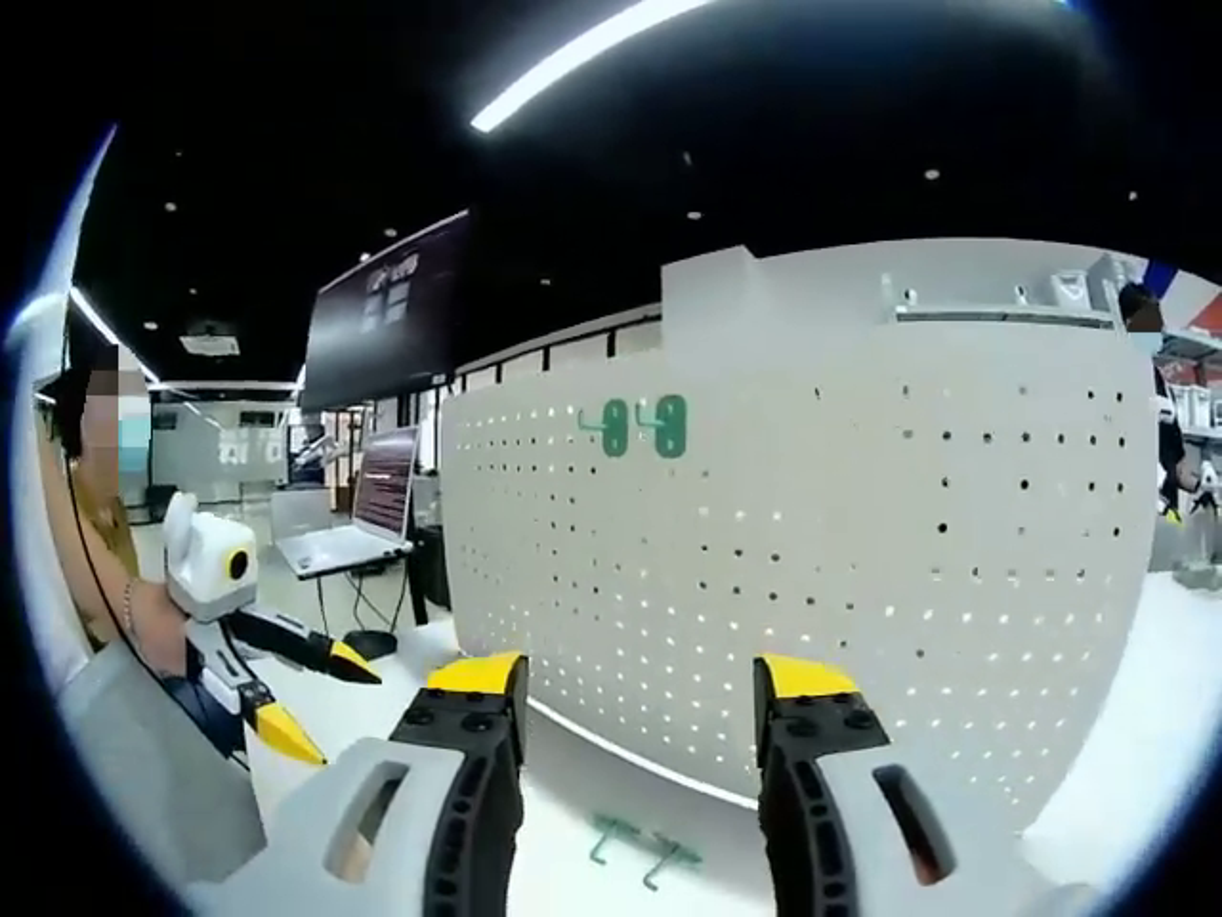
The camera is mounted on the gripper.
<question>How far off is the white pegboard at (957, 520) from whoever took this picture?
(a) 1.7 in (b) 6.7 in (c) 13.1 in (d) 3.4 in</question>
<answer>b</answer>
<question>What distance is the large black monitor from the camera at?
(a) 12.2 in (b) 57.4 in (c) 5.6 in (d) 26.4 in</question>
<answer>d</answer>
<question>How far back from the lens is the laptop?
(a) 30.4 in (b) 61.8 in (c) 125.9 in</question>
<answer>a</answer>
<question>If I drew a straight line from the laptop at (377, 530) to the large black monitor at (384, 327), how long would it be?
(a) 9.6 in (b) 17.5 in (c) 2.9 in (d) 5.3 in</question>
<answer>b</answer>
